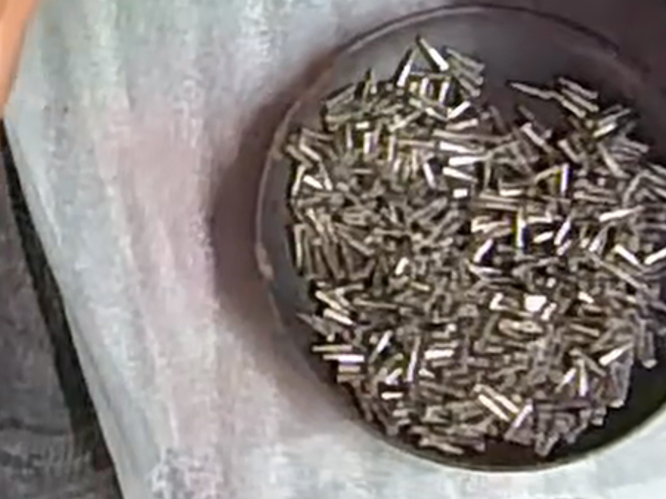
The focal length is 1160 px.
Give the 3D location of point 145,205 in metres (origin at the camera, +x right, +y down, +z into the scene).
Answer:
(-0.051, -0.012, 0.311)

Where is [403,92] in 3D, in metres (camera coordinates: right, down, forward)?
(0.019, -0.042, 0.310)

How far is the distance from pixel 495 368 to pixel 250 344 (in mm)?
64

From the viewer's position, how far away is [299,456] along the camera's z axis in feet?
0.98

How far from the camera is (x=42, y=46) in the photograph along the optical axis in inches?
12.23

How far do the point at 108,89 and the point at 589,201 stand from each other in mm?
133

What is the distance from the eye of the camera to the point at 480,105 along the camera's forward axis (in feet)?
1.03

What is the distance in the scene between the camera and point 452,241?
0.31m

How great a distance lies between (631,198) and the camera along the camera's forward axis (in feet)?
1.02

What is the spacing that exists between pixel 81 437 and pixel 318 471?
0.199 ft

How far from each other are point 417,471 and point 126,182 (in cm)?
10.8

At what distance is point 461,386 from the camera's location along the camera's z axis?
0.952 ft

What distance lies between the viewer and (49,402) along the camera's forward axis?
0.926ft

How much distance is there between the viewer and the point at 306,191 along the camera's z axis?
0.30 m

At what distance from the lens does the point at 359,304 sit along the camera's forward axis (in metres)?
0.30

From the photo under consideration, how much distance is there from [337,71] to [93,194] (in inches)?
2.88

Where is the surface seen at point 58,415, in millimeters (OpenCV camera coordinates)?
(-67, 41, 282)

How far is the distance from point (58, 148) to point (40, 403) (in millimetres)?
71
